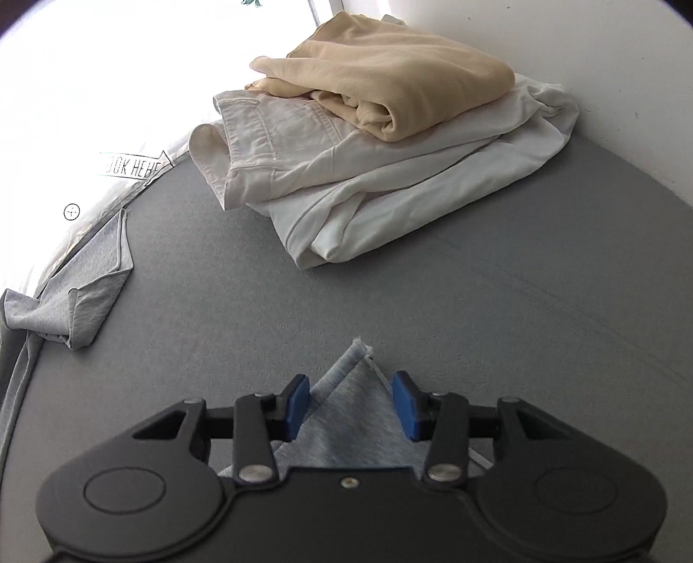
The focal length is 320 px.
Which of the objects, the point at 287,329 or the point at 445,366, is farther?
the point at 287,329

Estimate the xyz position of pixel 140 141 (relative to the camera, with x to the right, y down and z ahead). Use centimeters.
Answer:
(-32.1, -24.1, 36.4)

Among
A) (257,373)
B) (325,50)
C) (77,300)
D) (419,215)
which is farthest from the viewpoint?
(325,50)

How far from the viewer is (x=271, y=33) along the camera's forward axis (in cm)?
35.2

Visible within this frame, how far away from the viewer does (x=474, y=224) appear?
225 millimetres

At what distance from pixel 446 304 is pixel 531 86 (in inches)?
10.66

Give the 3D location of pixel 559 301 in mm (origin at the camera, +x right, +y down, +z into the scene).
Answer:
(131, 0, 176)

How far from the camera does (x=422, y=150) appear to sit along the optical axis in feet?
0.746

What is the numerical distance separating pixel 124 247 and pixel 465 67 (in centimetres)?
41.7

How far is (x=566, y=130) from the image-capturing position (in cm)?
25.2

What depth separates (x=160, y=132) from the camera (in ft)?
1.232

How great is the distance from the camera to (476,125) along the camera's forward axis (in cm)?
23.5

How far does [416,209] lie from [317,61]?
17.6cm

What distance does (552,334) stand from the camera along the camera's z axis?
6.52 inches

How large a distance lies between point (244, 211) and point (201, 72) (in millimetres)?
283

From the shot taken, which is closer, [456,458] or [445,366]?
[456,458]

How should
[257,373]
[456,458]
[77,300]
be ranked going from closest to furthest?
1. [456,458]
2. [257,373]
3. [77,300]

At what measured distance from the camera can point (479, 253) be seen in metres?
0.210

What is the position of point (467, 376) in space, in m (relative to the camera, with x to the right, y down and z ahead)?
(0.062, 0.041, 0.165)

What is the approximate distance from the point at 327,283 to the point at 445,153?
142mm

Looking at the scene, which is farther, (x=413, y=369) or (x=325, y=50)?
(x=325, y=50)

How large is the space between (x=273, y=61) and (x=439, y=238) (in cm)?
26.2

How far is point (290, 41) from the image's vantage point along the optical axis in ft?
1.238
